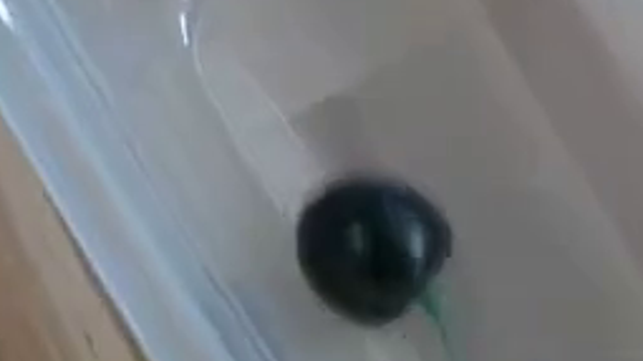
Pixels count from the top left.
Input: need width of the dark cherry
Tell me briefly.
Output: I'd estimate 2.6 cm.
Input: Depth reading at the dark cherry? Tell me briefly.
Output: Depth: 14.4 cm.
